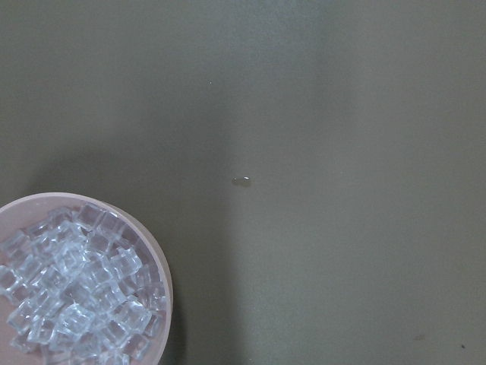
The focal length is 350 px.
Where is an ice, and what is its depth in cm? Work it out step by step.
Position in the image: (125, 262)
Endpoints: (119, 248), (131, 273)
Size in the image = √((131 - 119)² + (273 - 248)²) = 28 px
True size ≈ 2.7 cm
Depth = focal length · true size / size in the image = 350 · 2.7 / 28 = 33.8 cm
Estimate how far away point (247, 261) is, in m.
0.391
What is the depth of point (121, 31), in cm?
39.7
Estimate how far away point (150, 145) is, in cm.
39.6
